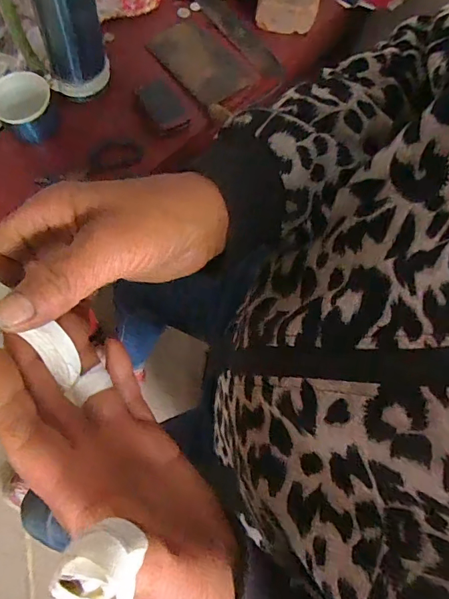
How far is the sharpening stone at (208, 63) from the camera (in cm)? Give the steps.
Endpoints: (168, 28), (234, 96)
Real span ≈ 16.9 cm
Span in pixels = √((234 - 168)² + (96 - 28)²) = 95 px
Focal length ≈ 430 px
Depth = focal length · real span / span in pixels = 430 · 16.9 / 95 = 76.5 cm
